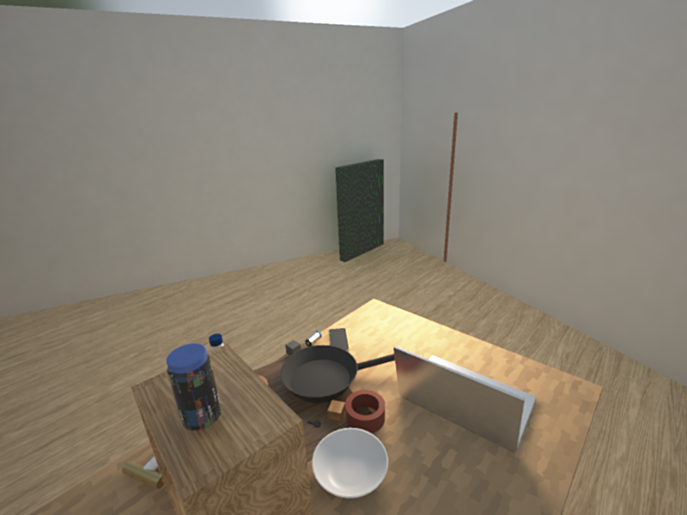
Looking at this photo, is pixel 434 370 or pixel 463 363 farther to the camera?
pixel 463 363

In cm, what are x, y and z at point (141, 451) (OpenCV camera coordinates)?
(-51.4, 49.5, 90.3)

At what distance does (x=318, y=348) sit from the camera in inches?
47.57

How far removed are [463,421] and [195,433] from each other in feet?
2.161

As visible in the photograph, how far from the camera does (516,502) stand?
0.751 metres

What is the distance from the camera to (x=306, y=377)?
1.127m

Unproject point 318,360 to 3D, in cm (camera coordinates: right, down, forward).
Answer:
(-8.6, 34.8, 120.2)

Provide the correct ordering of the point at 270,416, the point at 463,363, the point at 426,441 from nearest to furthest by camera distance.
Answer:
the point at 270,416, the point at 426,441, the point at 463,363

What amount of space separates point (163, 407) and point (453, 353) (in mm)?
908

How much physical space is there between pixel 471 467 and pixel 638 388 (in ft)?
6.809

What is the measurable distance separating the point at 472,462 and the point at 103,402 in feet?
7.764

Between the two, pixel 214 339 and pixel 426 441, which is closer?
pixel 214 339

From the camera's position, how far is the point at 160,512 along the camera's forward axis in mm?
761

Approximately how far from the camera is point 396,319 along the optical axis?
1.421 meters

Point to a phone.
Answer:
(339, 338)

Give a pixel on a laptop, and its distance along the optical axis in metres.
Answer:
[465, 397], 0.862 metres

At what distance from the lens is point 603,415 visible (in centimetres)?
202.3

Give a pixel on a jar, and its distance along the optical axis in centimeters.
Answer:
(193, 386), 55.2 centimeters

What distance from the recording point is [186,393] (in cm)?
55.2

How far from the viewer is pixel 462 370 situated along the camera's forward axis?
1116 mm
